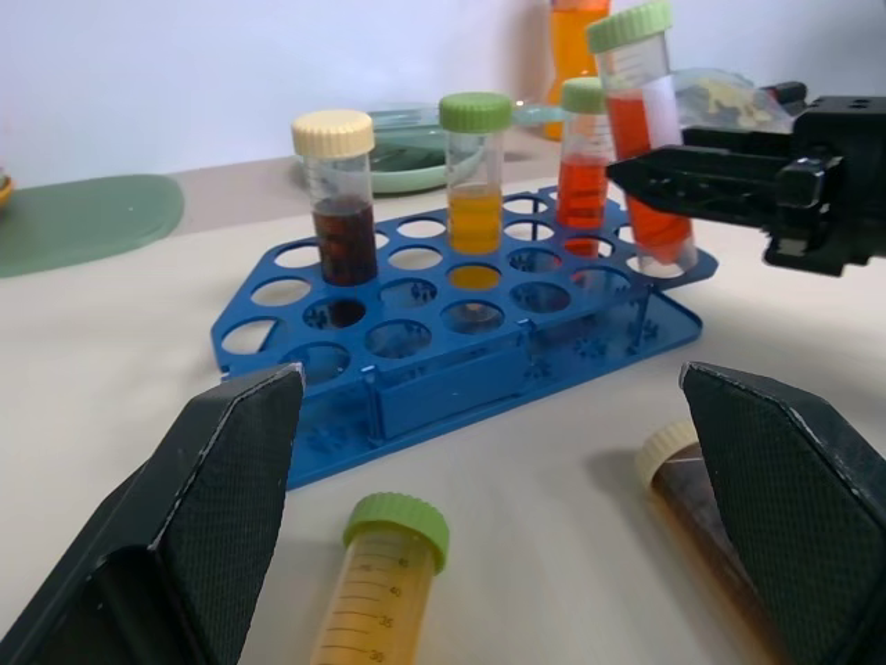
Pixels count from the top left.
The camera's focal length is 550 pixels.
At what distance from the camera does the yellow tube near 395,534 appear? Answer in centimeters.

Roughly 16.6 cm.

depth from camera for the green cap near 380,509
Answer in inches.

Somewhere near 6.7 in.

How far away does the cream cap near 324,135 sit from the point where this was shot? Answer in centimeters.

Its depth is about 21.7 cm.

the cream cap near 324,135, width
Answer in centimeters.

My estimate is 3.2 cm.

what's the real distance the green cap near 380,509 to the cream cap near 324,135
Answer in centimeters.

14.4 cm or so.

